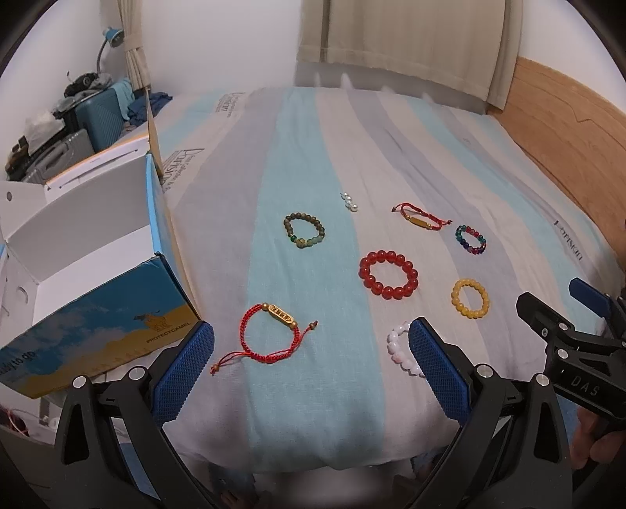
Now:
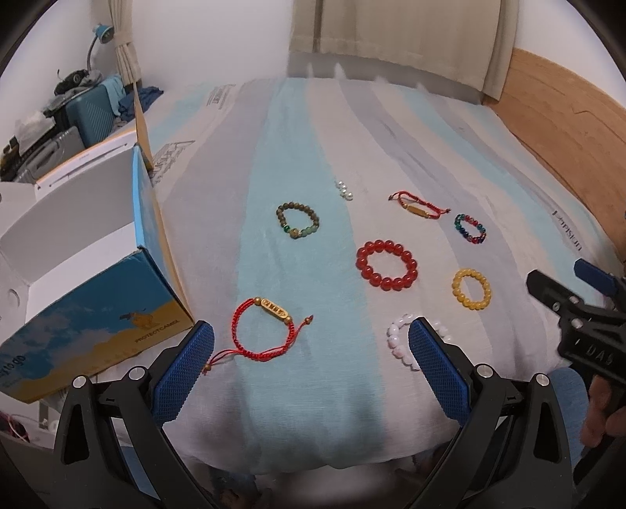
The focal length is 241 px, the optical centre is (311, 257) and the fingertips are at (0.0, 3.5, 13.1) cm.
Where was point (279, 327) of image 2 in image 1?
[285, 331]
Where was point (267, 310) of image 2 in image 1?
[274, 315]
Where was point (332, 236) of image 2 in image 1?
[337, 246]
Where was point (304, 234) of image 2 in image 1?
[310, 244]
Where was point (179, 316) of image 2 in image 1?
[190, 319]
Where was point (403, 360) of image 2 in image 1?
[401, 365]
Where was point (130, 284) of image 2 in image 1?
[146, 287]
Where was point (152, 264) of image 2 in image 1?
[167, 269]
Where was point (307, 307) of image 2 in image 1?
[313, 313]
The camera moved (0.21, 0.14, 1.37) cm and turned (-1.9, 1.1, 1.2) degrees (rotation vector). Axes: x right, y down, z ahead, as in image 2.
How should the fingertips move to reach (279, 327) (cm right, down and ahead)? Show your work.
In image 1: (285, 331)
Lens distortion: small
With the camera's turn undone = (285, 331) rotated by (1.9, -1.1, -1.2) degrees = (282, 323)
Shift in y = 323 - 327 = -4 px, too small to triangulate
Depth by eye ~ 22.7 cm
Right of the camera ~ -3.1 cm
Down from the camera ~ 6.8 cm
From the fingertips = (right, down, depth) - fingertips = (-3.1, 6.8, 22.7) - (0.0, 3.5, 13.1) = (-3.1, 3.3, 9.6) cm
Between the fingers? no
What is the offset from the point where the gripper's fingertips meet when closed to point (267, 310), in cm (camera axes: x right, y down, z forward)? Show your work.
In image 1: (274, 315)
Lens distortion: small
With the camera's turn undone = (274, 315) rotated by (1.9, -1.1, -1.2) degrees = (271, 308)
Shift in x = 271 - 267 = 4 px, too small to triangulate
Depth by eye ~ 23.6 cm
Right of the camera = (x - centre x) * depth / focal length = (267 - 311) * 23.6 / 241 = -4.3 cm
Down from the camera = (y - centre y) * depth / focal length = (310 - 257) * 23.6 / 241 = 5.2 cm
From the fingertips = (right, down, depth) - fingertips = (-4.3, 5.2, 23.6) - (0.0, 3.5, 13.1) = (-4.3, 1.7, 10.5) cm
Between the fingers? no
